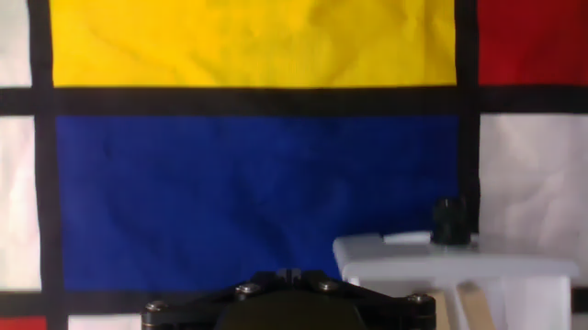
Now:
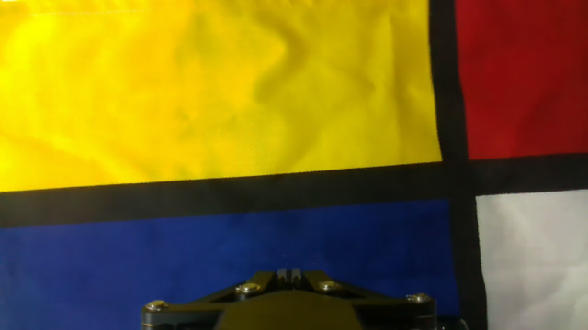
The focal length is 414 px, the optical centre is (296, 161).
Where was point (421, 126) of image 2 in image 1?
[443, 55]
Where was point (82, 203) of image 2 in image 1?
[163, 100]
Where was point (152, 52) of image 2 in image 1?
out of view
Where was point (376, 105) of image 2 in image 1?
[408, 34]
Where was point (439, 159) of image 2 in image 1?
[454, 82]
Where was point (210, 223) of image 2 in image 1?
[266, 122]
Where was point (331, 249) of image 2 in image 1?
[361, 150]
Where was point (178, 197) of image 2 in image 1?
[241, 100]
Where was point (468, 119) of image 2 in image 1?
[482, 51]
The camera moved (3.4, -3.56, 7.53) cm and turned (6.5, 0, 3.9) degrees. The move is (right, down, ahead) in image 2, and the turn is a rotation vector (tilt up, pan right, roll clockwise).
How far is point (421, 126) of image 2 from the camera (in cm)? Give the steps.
In image 1: (443, 55)
Lens distortion: small
Without the rotation = (443, 55) rotated by (-6.5, 0, -3.9) degrees = (434, 94)
Disparity in y = 94 − 126 = -32 px
Pixels from centre = 94 − 161 = -67 px
Depth = (focal length × move down − pixels from centre × move ahead) / disparity = (414 × (-3.56) − (-67) × 7.53) / (-32) = (-1473.84 − (-504.51)) / (-32) = -969.33 / (-32) = 30.3 cm
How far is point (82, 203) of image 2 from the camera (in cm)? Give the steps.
In image 1: (163, 100)
Lens distortion: small
Without the rotation = (163, 100) rotated by (-6.5, 0, -3.9) degrees = (162, 156)
Disparity in x = 162 − 82 = 80 px
Pixels from centre = 162 − 296 = -134 px
Depth = (focal length × move right − pixels from centre × move ahead) / disparity = (414 × 3.4 − (-134) × 7.53) / 80 = (1407.6 − (-1009.02)) / 80 = 2416.62 / 80 = 30.2 cm
